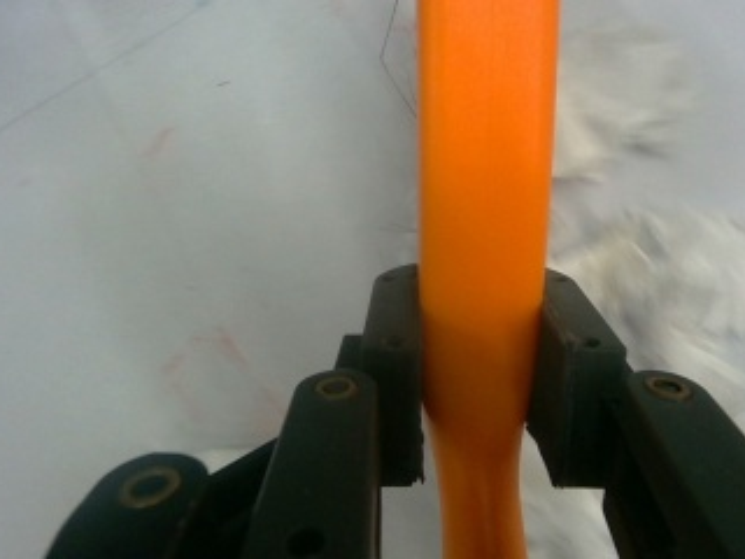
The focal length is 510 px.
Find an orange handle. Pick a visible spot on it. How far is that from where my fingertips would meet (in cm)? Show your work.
Where the fingertips would meet: pixel (465, 308), depth ≈ 11.2 cm
Orange handle: pixel (485, 38), depth ≈ 7.6 cm
Ahead = object depth - fingertip depth = 7.6 - 11.2 = -3.6 cm
Right of the fingertips ≈ 0.0 cm
Down from the fingertips ≈ -4.3 cm
Distance = √(ahead² + right² + down²) = √((-3.6)² + 0.0² + (-4.3)²) = 5.6 cm
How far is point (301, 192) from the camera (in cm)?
17.2
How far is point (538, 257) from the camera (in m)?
0.086
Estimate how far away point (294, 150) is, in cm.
17.5
